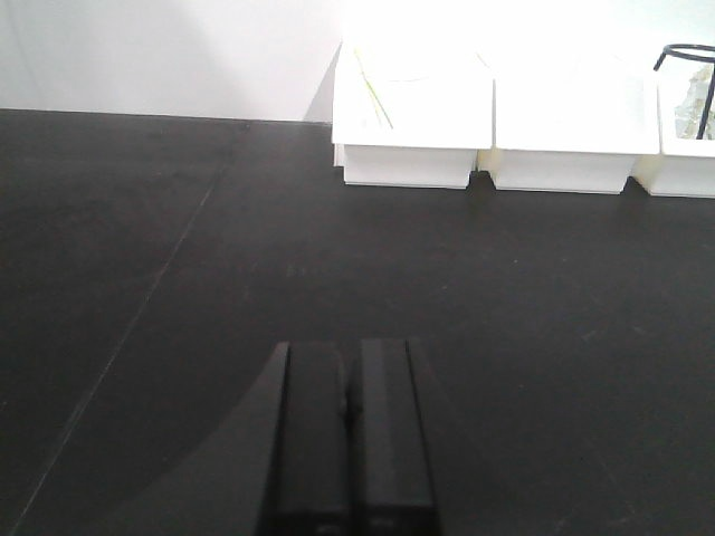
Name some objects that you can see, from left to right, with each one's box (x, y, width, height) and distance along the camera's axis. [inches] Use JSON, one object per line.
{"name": "white plastic bin", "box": [478, 56, 180, 138], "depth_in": 20.8}
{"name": "white plastic bin", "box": [632, 76, 83, 122], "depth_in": 21.2}
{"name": "black wire handle", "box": [654, 44, 61, 96], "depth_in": 24.0}
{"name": "clear plastic bag", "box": [675, 64, 40, 76], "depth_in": 23.7}

